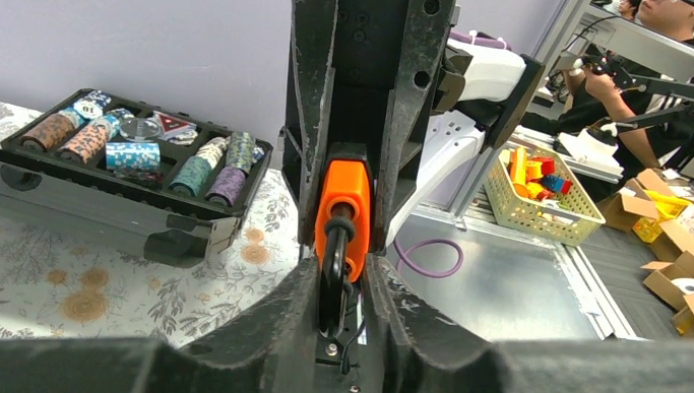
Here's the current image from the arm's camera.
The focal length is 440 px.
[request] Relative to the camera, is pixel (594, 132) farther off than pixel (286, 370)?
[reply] yes
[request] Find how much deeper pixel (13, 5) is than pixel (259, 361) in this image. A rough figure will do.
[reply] approx. 62cm
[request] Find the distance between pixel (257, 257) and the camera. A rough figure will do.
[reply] approx. 63cm
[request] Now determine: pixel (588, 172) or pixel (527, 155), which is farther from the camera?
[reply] pixel (588, 172)
